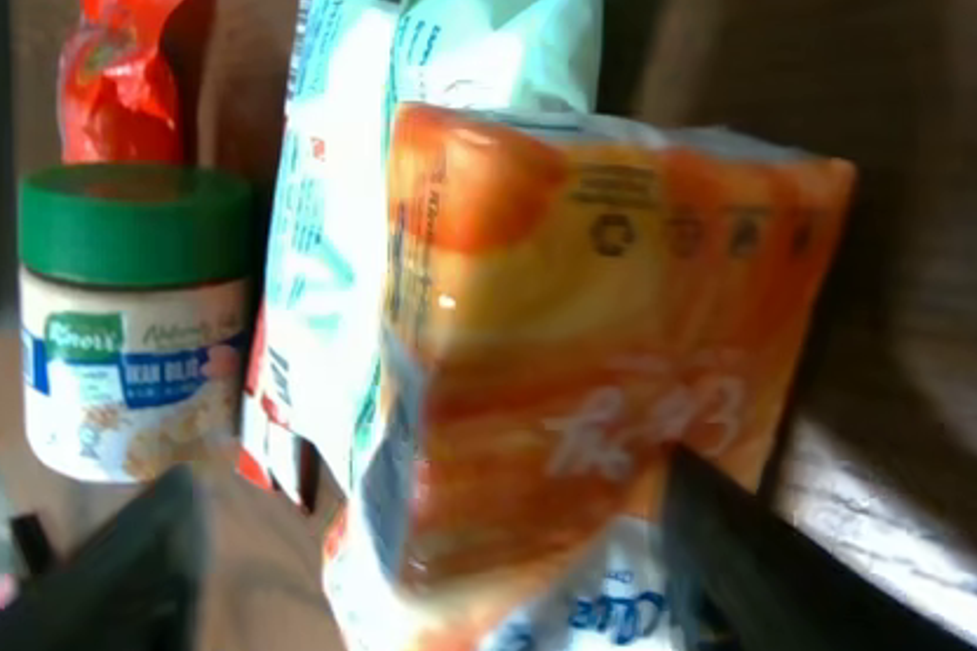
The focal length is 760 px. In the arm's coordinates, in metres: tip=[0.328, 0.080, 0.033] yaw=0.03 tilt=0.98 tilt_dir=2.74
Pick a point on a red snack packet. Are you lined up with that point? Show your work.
Red snack packet: at (118, 90)
Where the gripper would land if it went straight down: (655, 444)
Offset right in the picture ≈ -0.200 m
Offset up in the picture ≈ 0.075 m
Picture right, in the arm's axes = (cos(yaw), sin(yaw)) = (cos(0.03), sin(0.03)) = (1.000, 0.030)
Picture up, in the arm's axes = (-sin(yaw), cos(yaw)) = (-0.030, 1.000)
Move = offset right × picture right + offset up × picture up = -0.200 × (1.000, 0.030) + 0.075 × (-0.030, 1.000) = (-0.202, 0.069) m
New position = tip + move = (0.328, 0.080) + (-0.202, 0.069) = (0.126, 0.149) m
Distance to move = √((-0.202)² + 0.069²) = 0.213 m
Lined up (within 0.02 m)? 0.213 ≥ 0.02, so no
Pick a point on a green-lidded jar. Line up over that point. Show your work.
Green-lidded jar: at (132, 224)
Where the gripper would land if it went straight down: (655, 444)
Offset right in the picture ≈ -0.130 m
Offset up in the picture ≈ 0.032 m
Picture right, in the arm's axes = (cos(yaw), sin(yaw)) = (cos(0.03), sin(0.03)) = (1.000, 0.030)
Picture up, in the arm's axes = (-sin(yaw), cos(yaw)) = (-0.030, 1.000)
Move = offset right × picture right + offset up × picture up = -0.130 × (1.000, 0.030) + 0.032 × (-0.030, 1.000) = (-0.131, 0.028) m
New position = tip + move = (0.328, 0.080) + (-0.131, 0.028) = (0.197, 0.108) m
Distance to move = √((-0.131)² + 0.028²) = 0.134 m
Lined up before the move (within 0.02 m)? 0.134 ≥ 0.02, so no
